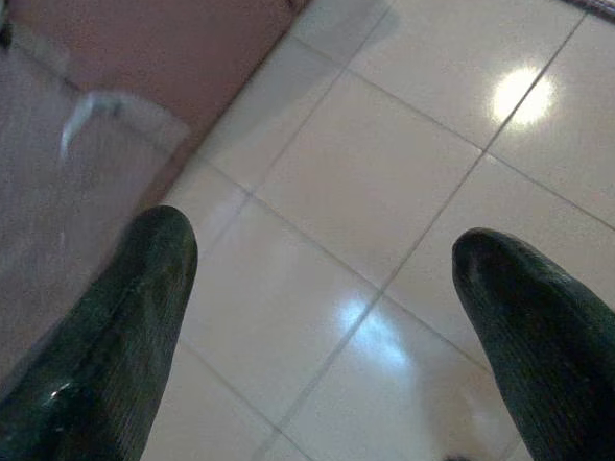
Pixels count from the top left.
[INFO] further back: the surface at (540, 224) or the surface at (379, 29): the surface at (379, 29)
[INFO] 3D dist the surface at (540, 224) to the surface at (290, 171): 0.425 m
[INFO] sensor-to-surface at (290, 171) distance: 0.781 m
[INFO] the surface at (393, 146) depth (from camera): 0.737 m
